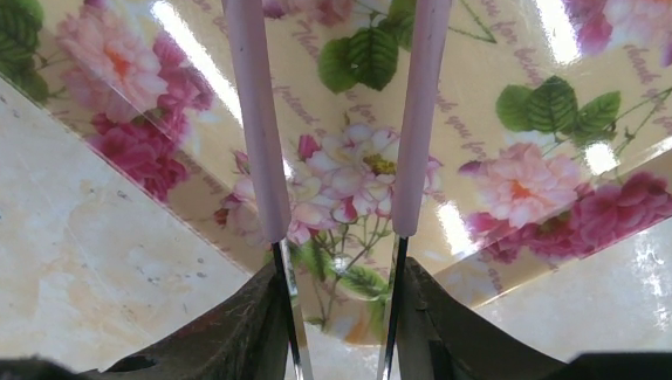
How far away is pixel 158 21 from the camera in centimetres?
13.8

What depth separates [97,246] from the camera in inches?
7.68

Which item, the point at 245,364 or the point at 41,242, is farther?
the point at 41,242

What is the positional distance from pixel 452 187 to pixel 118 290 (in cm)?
14.1

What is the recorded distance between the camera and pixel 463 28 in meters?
0.130

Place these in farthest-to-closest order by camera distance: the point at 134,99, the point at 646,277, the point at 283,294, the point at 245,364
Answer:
the point at 646,277
the point at 134,99
the point at 283,294
the point at 245,364

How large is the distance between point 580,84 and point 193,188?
0.391 ft

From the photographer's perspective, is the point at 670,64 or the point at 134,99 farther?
the point at 134,99

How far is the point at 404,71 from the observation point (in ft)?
0.453

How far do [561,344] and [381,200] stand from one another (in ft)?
0.345

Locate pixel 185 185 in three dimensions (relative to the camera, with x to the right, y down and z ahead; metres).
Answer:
(-0.047, -0.001, 0.162)

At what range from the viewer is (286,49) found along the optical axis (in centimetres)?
13.8

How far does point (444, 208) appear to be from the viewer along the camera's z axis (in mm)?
164

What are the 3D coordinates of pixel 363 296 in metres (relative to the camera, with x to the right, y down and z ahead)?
(0.011, 0.040, 0.192)

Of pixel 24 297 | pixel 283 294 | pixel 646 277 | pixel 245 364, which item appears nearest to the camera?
pixel 245 364

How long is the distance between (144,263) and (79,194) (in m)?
0.036

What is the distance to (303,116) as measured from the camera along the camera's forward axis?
14.9 cm

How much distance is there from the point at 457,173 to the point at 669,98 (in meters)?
0.062

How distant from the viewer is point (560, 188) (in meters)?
0.156

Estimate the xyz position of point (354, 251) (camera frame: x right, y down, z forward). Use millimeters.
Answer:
(7, 22, 179)

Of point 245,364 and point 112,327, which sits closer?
point 245,364

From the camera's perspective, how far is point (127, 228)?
0.618 ft

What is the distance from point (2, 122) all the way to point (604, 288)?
0.708ft
